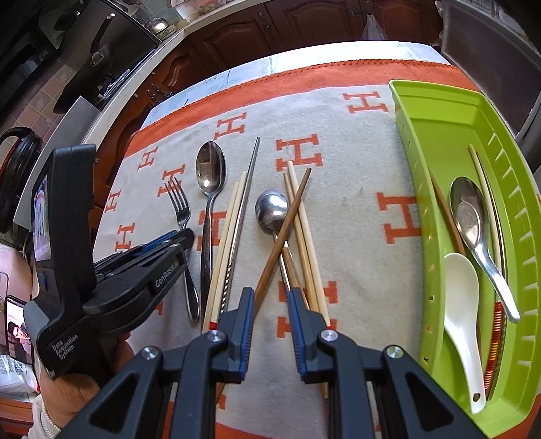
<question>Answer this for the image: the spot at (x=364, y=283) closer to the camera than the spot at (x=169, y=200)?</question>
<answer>yes</answer>
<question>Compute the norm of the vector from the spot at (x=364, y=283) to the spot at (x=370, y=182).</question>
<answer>85 millimetres</answer>
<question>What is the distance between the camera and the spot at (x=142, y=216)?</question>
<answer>269 millimetres</answer>
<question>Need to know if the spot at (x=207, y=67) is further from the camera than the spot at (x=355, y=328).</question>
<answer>yes</answer>
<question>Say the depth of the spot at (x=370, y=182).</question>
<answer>172 millimetres</answer>
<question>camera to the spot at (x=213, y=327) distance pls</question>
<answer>164 millimetres</answer>
